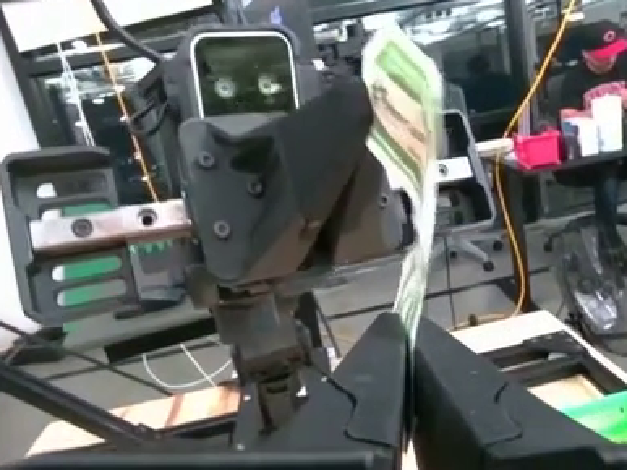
Prompt: Verify: the point at [99, 289] has smaller depth from the camera than the point at [112, 83]. Write 1 for yes and 0 for no.
Response: 1

Prompt: Can you tell how far the point at [285, 86] is from the camera?
Response: 9.2 inches

Prompt: Estimate the true distance between the point at [294, 183] and the point at [112, 83].
Response: 147.8 inches

Prompt: camera to the point at [473, 344] distance pls
Response: 28.2 inches

Prompt: Which is nearer to the camera, would you say: the point at [51, 36] or the point at [294, 183]?
Response: The point at [294, 183]

Prompt: Quick check: how far is the point at [51, 36] from the point at [371, 281]?
Response: 102.2 inches

Prompt: Need depth of the point at [371, 281] from the camera.
Response: 136.9 inches

Prompt: What is the direct line distance between the point at [285, 86] and the point at [473, 344]?
Response: 22.9 inches

